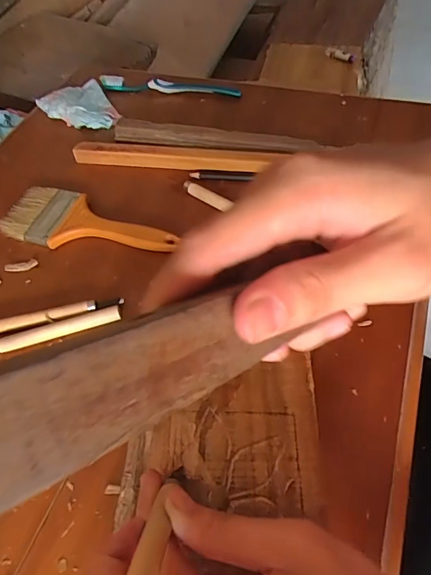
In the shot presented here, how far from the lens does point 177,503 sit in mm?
182

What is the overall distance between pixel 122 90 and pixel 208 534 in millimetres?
553

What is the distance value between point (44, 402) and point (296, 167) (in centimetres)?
10.5

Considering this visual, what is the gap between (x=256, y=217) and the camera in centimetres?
13.7

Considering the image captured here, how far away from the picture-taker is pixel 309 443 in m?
0.24

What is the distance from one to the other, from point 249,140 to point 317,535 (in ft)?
1.22

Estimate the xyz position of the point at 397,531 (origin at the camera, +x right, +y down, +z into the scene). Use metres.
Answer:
(0.109, 0.145, 0.244)

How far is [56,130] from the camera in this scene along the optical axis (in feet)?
1.69

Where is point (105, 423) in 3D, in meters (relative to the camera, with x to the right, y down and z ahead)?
(-0.026, 0.032, 0.096)

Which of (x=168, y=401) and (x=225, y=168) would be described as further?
(x=225, y=168)

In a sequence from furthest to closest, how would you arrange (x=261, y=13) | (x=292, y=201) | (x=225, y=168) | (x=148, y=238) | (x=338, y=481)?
(x=261, y=13)
(x=225, y=168)
(x=148, y=238)
(x=338, y=481)
(x=292, y=201)

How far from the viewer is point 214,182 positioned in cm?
42.5

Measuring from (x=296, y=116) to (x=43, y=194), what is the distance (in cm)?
30.1

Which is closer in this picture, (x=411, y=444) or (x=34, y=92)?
(x=411, y=444)

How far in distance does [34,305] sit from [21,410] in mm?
305

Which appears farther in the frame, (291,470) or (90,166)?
(90,166)

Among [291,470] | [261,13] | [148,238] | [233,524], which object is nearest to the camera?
[233,524]

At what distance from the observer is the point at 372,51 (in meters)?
1.06

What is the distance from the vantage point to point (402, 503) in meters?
0.25

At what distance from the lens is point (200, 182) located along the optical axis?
0.42m

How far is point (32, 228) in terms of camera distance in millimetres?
403

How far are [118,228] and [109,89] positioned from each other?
278 mm

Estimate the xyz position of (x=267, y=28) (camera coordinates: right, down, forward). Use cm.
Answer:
(16.1, -79.6, 125.5)
